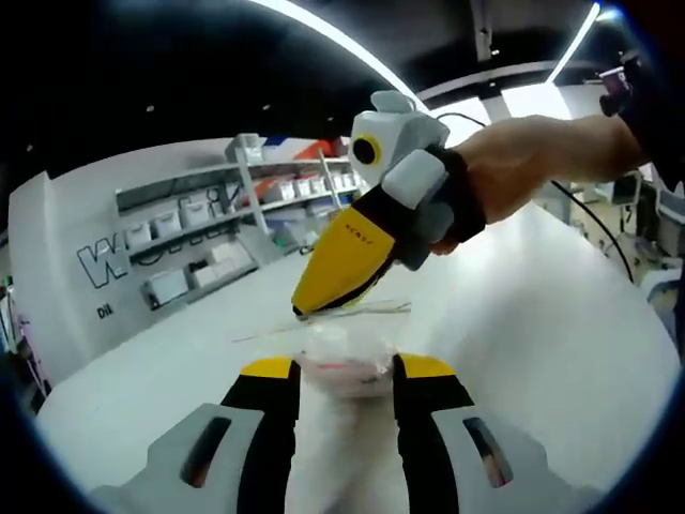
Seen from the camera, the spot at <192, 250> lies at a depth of 87.2 in.
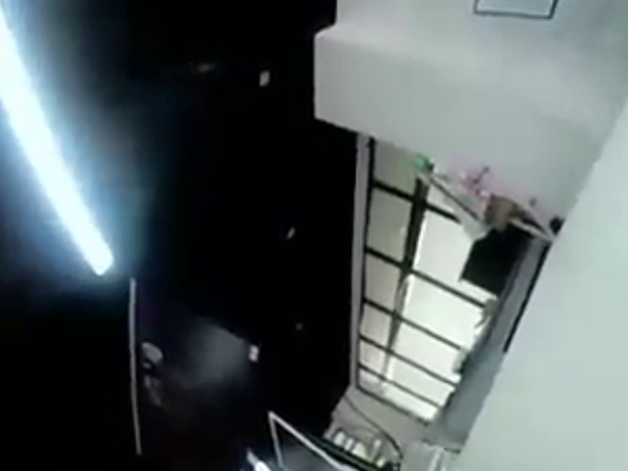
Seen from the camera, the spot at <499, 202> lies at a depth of 99.5 in.
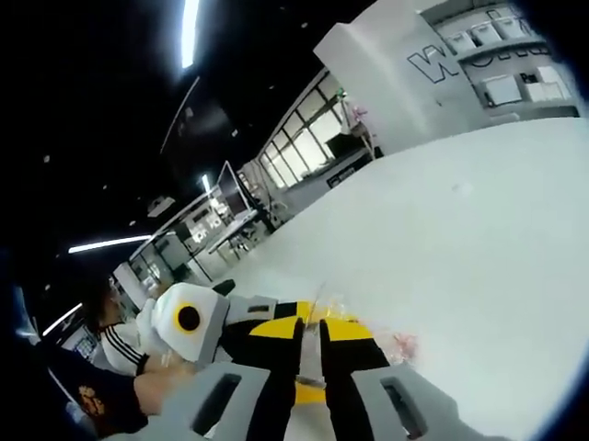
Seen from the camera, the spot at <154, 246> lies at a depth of 195.4 in.
